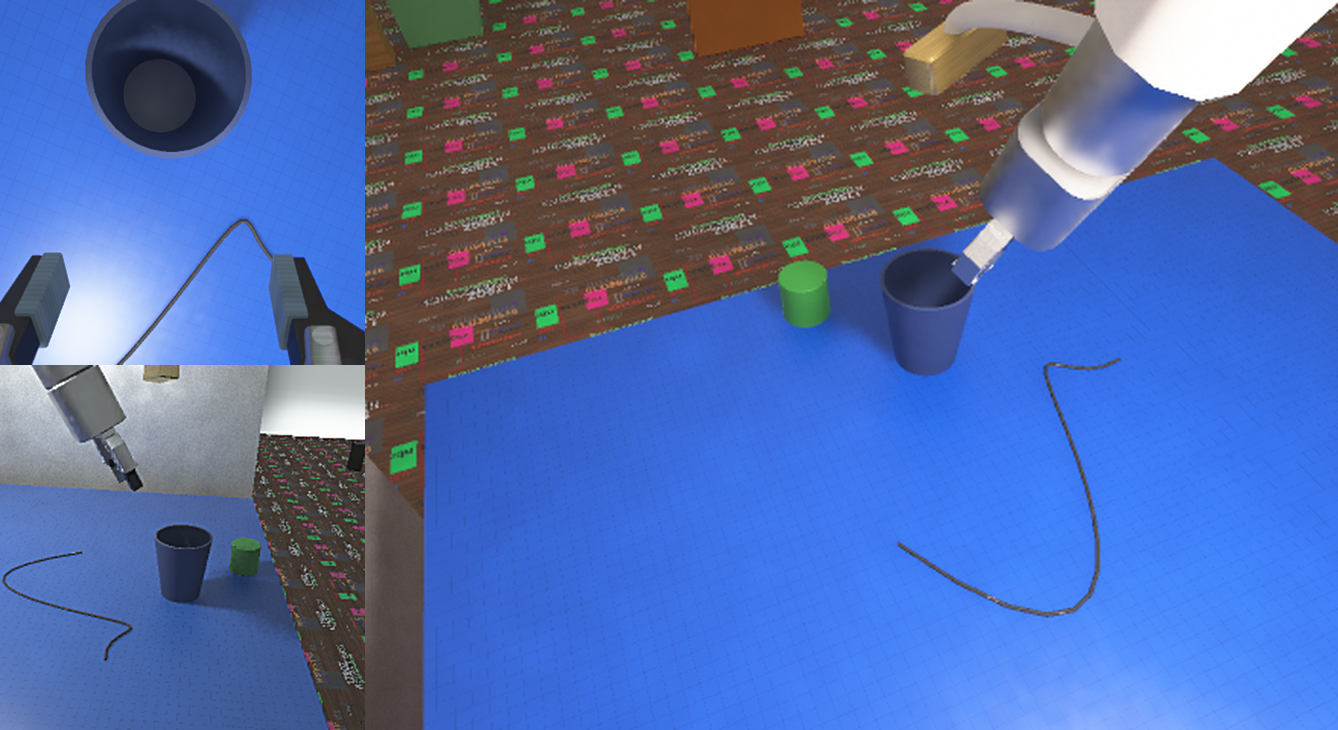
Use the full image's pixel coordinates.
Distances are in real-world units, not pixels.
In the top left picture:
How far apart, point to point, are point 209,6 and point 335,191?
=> 17.5 cm
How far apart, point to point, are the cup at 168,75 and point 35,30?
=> 8.9 cm
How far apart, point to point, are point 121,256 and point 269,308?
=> 11.7 cm
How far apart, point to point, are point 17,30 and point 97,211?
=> 12.8 cm
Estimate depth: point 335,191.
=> 29.4 cm
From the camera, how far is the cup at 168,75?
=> 26.7 cm
